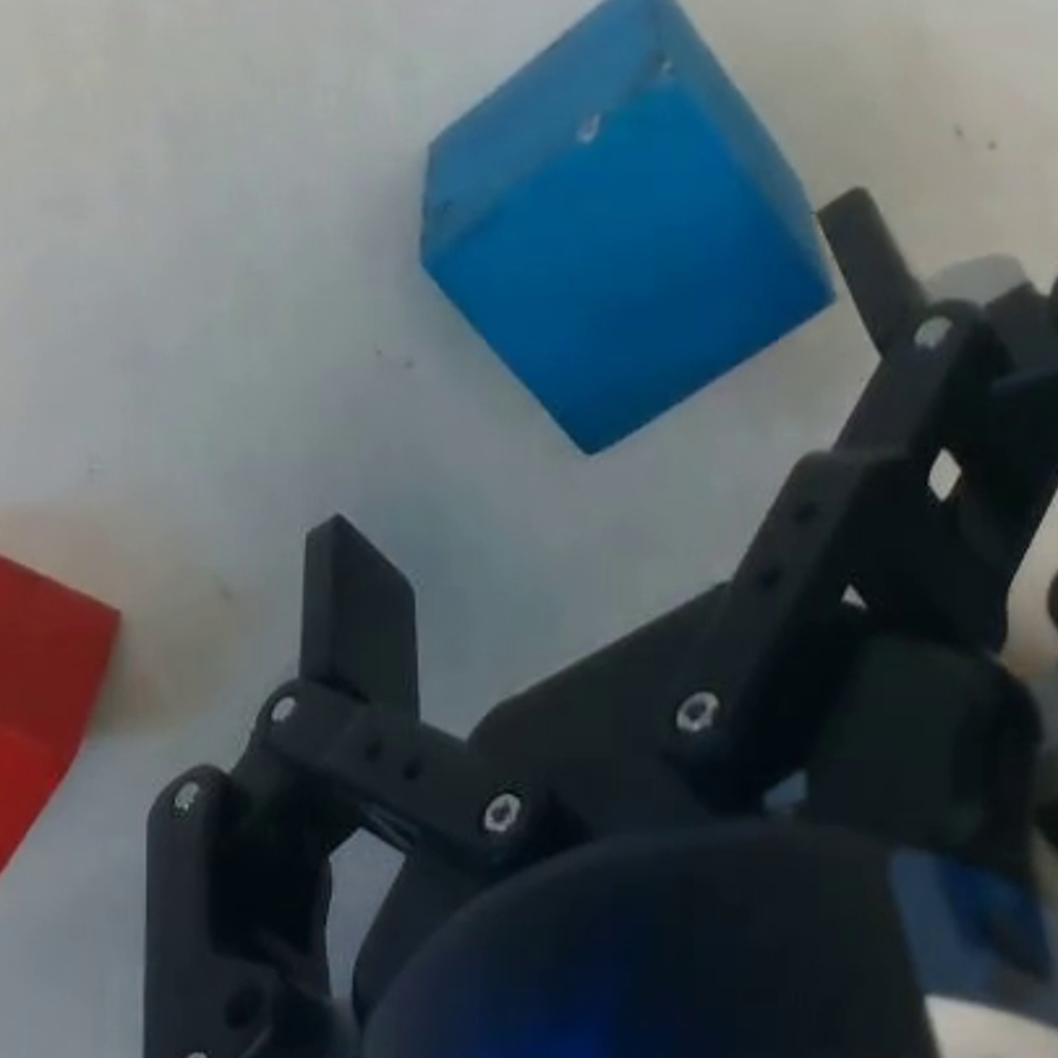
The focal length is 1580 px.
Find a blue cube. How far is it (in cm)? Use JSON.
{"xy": [628, 212], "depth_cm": 24.6}
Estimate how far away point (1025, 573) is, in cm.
34.6
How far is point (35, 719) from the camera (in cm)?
33.0
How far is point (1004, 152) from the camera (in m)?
0.289
